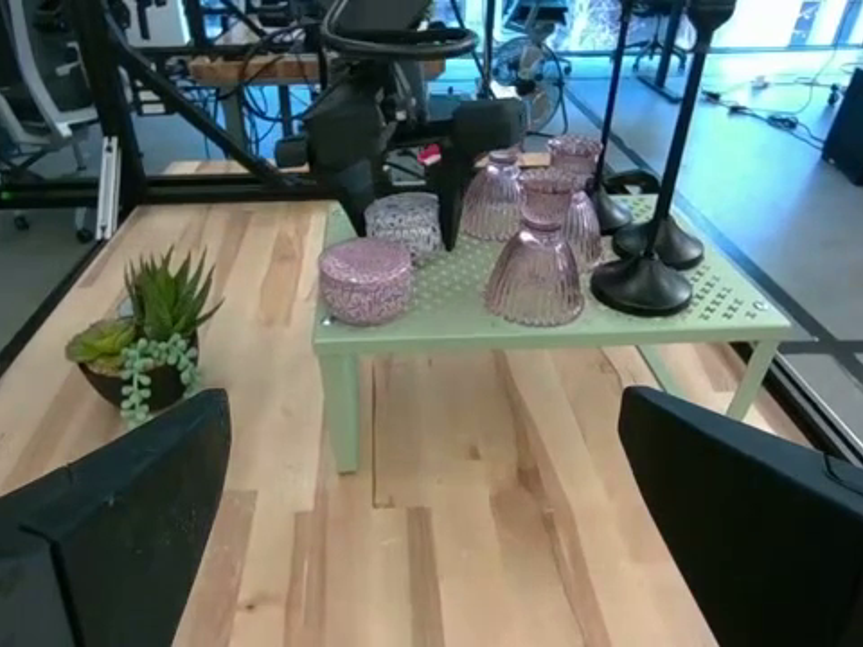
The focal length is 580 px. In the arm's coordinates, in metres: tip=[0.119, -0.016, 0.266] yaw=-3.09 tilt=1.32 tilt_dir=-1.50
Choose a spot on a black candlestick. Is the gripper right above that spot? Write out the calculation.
Black candlestick: pixel (642, 288)
Where the gripper would land: below the image
Offset right in the image ≈ 0.158 m
Offset up in the image ≈ 0.262 m
Image right, in the arm's axes = (cos(yaw), sin(yaw)) = (cos(-3.09), sin(-3.09)) = (-0.999, -0.052)
Image up, in the arm's axes = (-sin(yaw), cos(yaw)) = (0.052, -0.999)
Move = offset right × image right + offset up × image up = 0.158 × (-0.999, -0.052) + 0.262 × (0.052, -0.999) = (-0.144, -0.270) m
Target = tip + move = (0.119, -0.016) + (-0.144, -0.270) = (-0.025, -0.286) m
Length of the move = √((-0.144)² + (-0.270)²) = 0.306 m
Lined up (within 0.02 m)? 0.306 ≥ 0.02, so no
